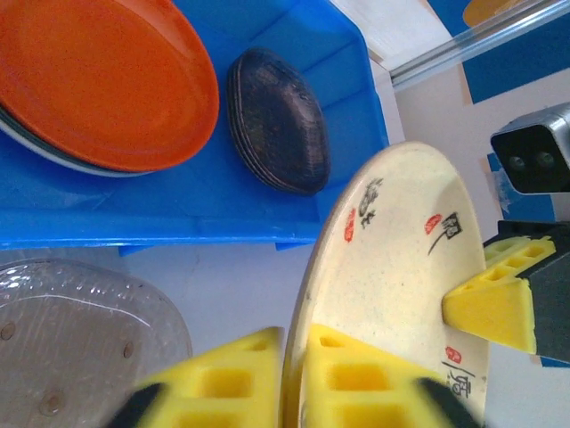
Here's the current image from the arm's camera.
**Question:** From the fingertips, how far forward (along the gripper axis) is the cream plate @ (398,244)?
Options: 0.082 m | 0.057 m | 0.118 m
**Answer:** 0.057 m

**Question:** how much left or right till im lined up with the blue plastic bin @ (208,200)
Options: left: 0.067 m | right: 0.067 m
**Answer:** left: 0.067 m

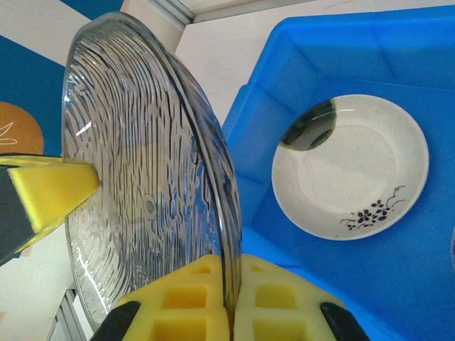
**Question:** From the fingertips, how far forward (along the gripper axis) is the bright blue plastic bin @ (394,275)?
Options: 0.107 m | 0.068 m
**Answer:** 0.107 m

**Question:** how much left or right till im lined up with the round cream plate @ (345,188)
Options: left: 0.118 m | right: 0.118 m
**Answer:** right: 0.118 m

